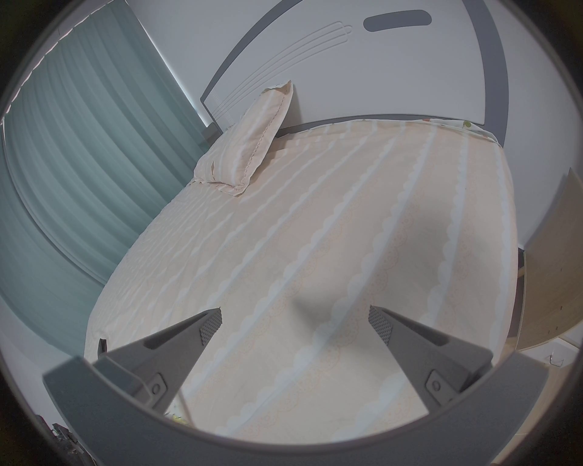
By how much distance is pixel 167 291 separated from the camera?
280mm

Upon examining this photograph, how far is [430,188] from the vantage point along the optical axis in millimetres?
179

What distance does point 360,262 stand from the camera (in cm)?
16.5

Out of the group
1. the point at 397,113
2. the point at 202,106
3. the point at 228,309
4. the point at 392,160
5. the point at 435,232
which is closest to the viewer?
the point at 435,232

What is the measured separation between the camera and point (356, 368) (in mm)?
102

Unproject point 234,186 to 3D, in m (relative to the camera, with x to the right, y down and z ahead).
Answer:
(-0.171, -0.141, 0.450)

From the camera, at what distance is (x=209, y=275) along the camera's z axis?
25.4 centimetres

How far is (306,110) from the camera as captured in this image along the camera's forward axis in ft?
1.573

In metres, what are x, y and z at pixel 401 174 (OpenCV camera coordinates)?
(0.186, -0.099, 0.220)

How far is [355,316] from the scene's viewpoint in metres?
0.132

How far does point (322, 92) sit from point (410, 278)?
0.547m

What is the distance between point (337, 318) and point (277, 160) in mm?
448

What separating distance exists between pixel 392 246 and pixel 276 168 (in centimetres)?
36.3

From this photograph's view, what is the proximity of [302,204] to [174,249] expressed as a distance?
385mm

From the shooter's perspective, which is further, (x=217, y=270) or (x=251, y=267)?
(x=217, y=270)

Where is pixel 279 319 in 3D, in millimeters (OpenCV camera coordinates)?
(-13, 95, 161)

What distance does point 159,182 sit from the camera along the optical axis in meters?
1.099

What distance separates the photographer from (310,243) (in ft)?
0.690

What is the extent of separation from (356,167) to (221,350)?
0.371 meters

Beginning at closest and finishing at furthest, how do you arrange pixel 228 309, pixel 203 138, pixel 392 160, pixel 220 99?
pixel 228 309 < pixel 392 160 < pixel 220 99 < pixel 203 138

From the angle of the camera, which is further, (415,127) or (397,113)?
(397,113)

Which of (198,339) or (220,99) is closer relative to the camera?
(198,339)

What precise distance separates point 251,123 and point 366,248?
0.507 metres
